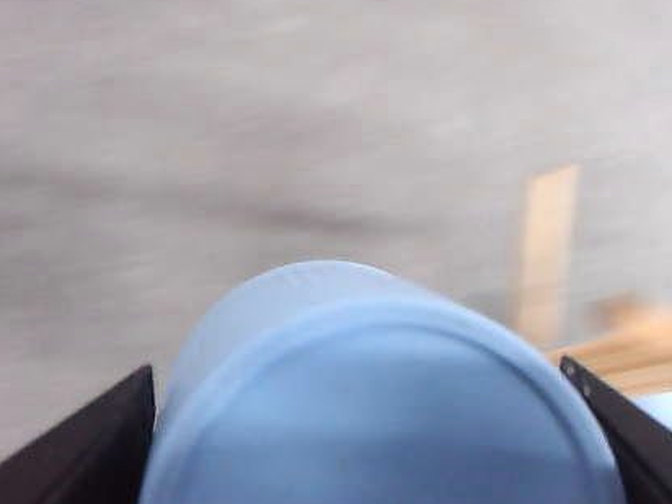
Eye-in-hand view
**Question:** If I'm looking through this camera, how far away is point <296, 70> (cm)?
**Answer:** 50 cm

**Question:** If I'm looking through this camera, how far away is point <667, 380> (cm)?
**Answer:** 27 cm

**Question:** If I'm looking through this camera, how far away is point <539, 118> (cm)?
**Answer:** 62 cm

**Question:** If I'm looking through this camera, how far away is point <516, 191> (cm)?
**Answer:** 57 cm

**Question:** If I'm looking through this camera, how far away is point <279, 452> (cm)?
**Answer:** 10 cm

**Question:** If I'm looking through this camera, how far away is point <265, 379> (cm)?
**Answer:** 10 cm

